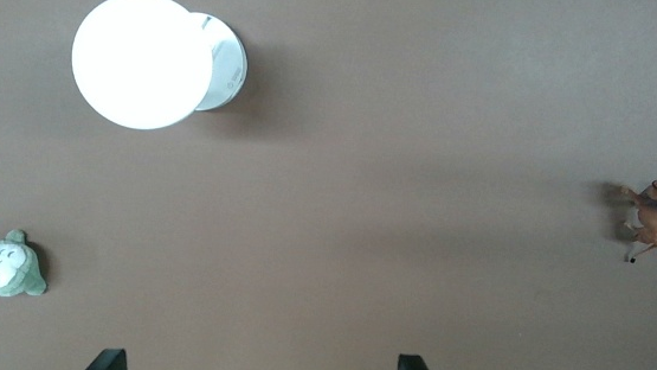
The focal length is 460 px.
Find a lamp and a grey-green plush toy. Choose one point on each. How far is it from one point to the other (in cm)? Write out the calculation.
Lamp: pixel (154, 62), depth ≈ 39.1 cm
Grey-green plush toy: pixel (1, 267), depth ≈ 61.0 cm
Difference in the image plane ≈ 34.0 cm
Depth difference = 61.0 - 39.1 = 21.9 cm
Total distance = √(difference in the image plane² + depth difference²) = √(34.0² + 21.9²) = 40.4 cm
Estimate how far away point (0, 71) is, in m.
0.61
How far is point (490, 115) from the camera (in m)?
0.61
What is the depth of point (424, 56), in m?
0.59
